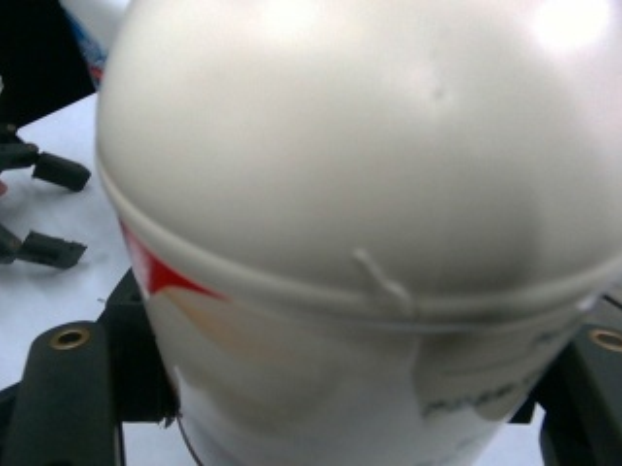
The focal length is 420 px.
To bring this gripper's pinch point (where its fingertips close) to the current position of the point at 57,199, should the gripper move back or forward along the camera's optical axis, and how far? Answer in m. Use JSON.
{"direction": "forward", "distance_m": 0.229}

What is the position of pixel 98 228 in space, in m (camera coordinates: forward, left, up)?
(0.324, 0.170, 0.004)

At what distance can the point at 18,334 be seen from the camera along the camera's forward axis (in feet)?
0.88

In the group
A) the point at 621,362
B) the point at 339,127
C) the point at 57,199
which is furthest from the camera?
the point at 57,199

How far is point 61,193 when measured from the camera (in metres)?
0.35

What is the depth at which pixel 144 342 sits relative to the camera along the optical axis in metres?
0.08

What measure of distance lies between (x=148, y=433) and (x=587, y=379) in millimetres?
234

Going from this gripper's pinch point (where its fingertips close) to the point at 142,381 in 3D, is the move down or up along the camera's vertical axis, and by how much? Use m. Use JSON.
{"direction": "down", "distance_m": 0.021}

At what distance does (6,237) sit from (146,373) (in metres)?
0.25

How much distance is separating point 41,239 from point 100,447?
275 mm

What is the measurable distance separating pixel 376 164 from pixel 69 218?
350mm

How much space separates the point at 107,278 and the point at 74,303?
28mm

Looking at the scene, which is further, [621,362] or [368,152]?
[621,362]

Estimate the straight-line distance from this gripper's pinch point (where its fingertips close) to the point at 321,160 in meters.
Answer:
0.07

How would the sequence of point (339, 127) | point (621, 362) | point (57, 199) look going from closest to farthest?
point (339, 127), point (621, 362), point (57, 199)

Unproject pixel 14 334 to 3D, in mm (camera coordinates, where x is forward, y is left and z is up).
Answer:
(268, 201, -70)

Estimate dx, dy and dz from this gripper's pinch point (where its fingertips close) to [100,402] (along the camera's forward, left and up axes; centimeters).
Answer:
(-5.7, 2.7, -1.7)

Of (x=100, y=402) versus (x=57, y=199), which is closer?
(x=100, y=402)

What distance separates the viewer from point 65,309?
27.9 cm

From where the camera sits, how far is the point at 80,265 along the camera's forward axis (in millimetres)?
302

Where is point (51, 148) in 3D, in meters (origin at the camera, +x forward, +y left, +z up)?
(0.381, 0.248, 0.081)

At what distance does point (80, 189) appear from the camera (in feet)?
1.12

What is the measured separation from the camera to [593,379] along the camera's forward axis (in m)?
0.07

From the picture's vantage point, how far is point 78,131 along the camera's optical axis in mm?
395

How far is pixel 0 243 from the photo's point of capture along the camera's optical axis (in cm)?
25.2
